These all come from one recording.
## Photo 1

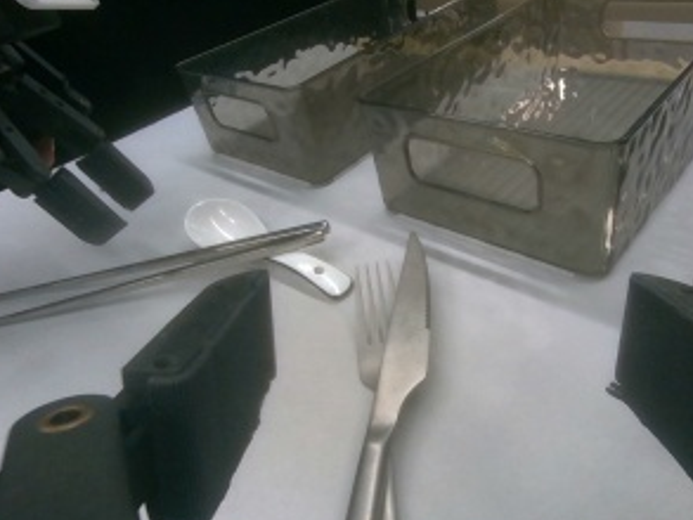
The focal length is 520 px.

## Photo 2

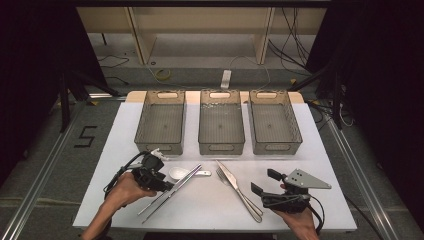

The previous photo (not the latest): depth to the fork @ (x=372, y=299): 27.7 centimeters
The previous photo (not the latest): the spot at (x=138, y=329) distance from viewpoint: 30.2 centimeters
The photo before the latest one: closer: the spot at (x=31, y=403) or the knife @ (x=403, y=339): the knife @ (x=403, y=339)
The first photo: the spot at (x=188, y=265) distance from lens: 32.6 centimeters
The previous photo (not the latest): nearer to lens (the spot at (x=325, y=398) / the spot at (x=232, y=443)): the spot at (x=232, y=443)
